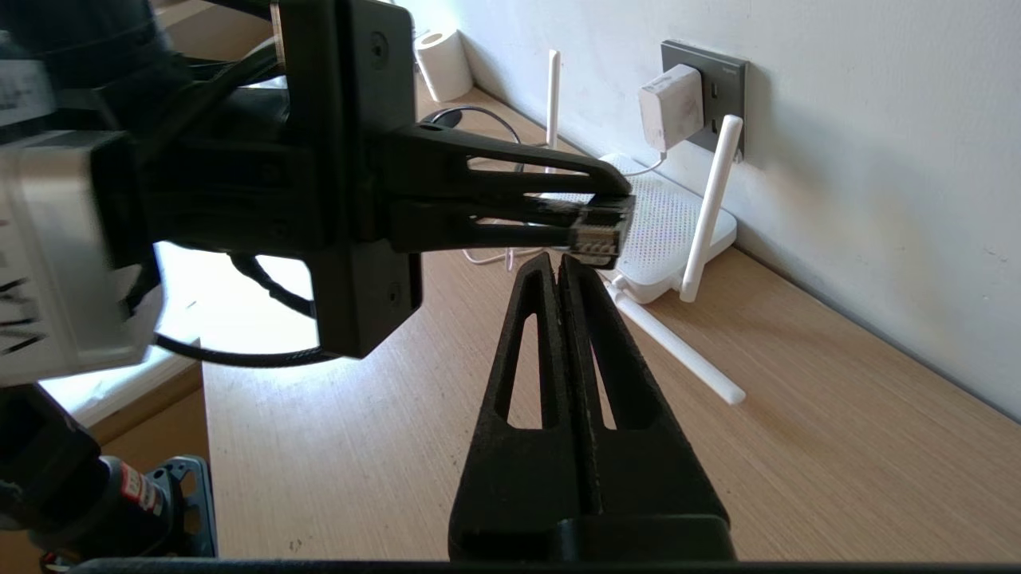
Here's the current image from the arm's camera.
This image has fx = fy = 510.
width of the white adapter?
5.3cm.
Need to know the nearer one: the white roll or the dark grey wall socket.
The dark grey wall socket.
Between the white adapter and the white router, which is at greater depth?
The white router.
